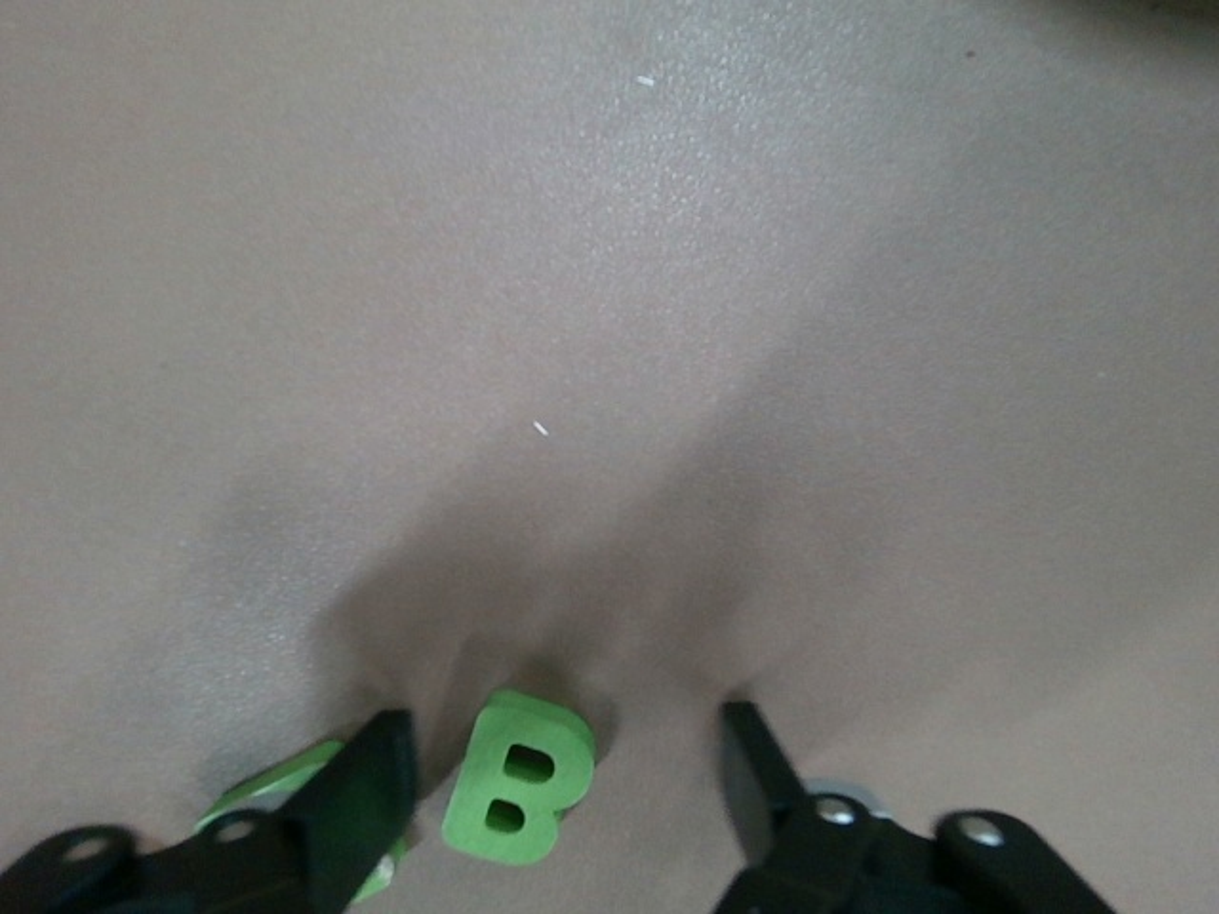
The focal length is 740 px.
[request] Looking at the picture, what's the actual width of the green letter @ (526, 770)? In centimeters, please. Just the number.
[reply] 2.3
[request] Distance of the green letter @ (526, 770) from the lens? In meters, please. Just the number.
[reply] 0.144
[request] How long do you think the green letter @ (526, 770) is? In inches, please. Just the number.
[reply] 1.3
